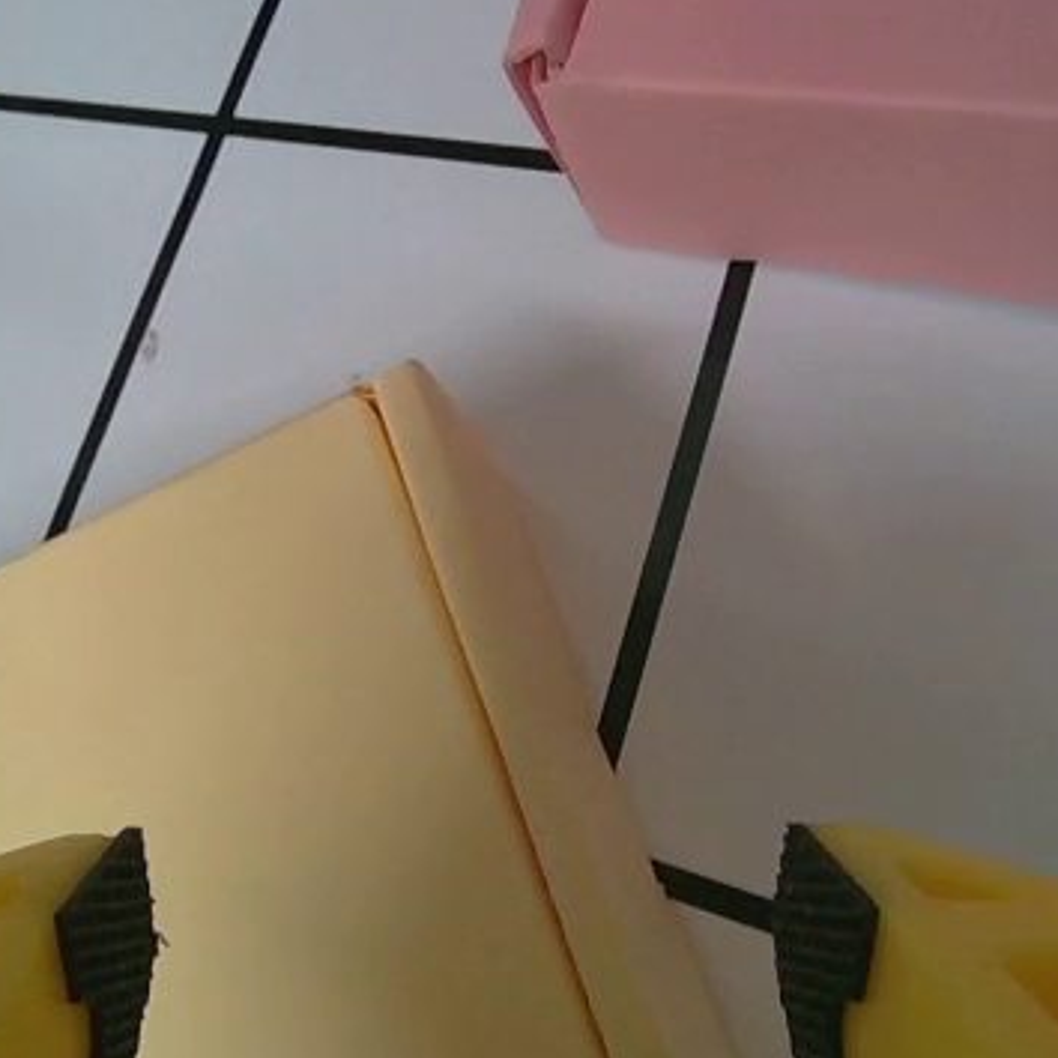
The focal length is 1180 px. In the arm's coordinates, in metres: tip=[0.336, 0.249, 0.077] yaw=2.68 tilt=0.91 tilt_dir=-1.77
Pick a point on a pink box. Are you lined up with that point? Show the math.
Pink box: pixel (1011, 13)
Where the gripper would land, going straight down: (539, 904)
Gap right in the image ~ 0.060 m
Gap up in the image ~ 0.089 m
Image right, in the arm's axes = (cos(yaw), sin(yaw)) = (cos(2.68), sin(2.68)) = (-0.895, 0.445)
Image up, in the arm's axes = (-sin(yaw), cos(yaw)) = (-0.445, -0.895)
Move = gap right * image right + gap up * image up = 0.060 * (-0.895, 0.445) + 0.089 * (-0.445, -0.895) = (-0.093, -0.053) m
Goal = tip + move = (0.336, 0.249) + (-0.093, -0.053) = (0.243, 0.196) m
Length of the move = sqrt((-0.093)**2 + (-0.053)**2) = 0.107 m
Lined up (within 0.02 m)? 0.107 >= 0.02, so no
